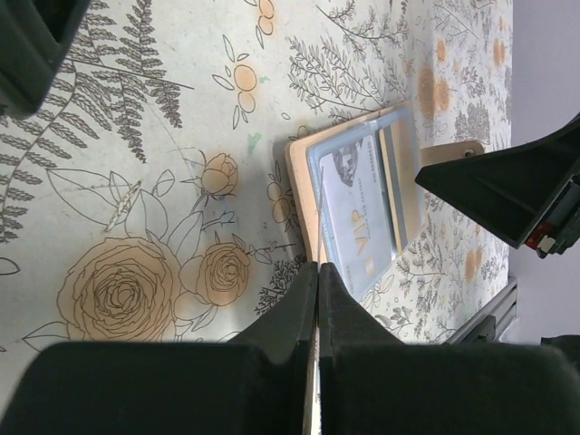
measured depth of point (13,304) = 11 cm
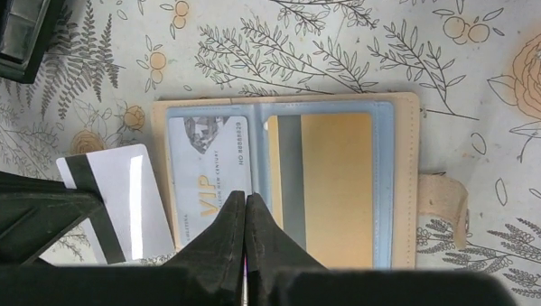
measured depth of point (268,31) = 22 cm
